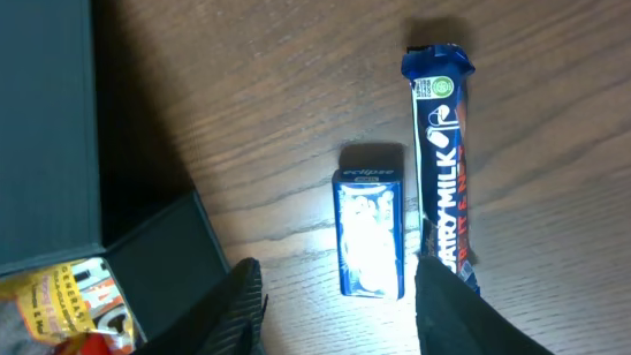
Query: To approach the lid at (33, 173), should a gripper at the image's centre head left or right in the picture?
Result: left
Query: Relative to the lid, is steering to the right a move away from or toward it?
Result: away from
